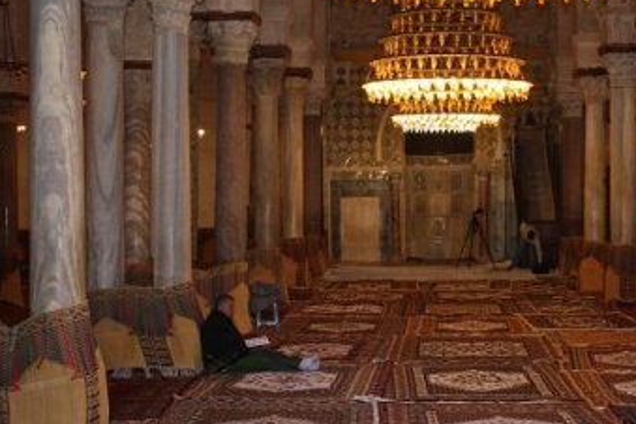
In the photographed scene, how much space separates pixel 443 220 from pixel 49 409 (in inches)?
625

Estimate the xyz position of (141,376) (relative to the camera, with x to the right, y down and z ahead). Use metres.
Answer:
(-1.28, 1.19, 8.71)

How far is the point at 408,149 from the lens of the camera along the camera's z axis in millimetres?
21727

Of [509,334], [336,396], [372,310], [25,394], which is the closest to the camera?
[25,394]

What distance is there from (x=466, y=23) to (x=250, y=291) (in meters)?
3.88

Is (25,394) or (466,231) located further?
(466,231)

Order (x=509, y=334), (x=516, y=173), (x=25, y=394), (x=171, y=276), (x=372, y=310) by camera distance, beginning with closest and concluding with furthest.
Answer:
(x=25, y=394) < (x=171, y=276) < (x=509, y=334) < (x=372, y=310) < (x=516, y=173)

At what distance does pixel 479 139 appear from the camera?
70.4ft

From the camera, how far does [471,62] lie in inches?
515

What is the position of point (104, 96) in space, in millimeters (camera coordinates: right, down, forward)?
(-1578, -853, 8871)

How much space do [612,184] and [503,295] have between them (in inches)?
80.9

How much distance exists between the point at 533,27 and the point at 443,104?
605 centimetres

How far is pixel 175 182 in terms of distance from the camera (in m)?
9.37

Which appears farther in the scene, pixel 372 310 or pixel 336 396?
pixel 372 310

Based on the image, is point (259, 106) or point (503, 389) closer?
point (503, 389)

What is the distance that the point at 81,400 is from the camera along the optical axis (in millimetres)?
6253

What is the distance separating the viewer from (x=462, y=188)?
70.7 ft

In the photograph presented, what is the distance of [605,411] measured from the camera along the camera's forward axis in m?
7.03

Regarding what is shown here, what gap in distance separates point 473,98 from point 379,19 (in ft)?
20.5

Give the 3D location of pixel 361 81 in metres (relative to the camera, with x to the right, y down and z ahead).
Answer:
(0.78, -2.36, 21.53)

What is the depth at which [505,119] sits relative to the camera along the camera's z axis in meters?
21.2

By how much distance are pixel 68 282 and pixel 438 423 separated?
220 centimetres

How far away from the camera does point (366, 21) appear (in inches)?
826
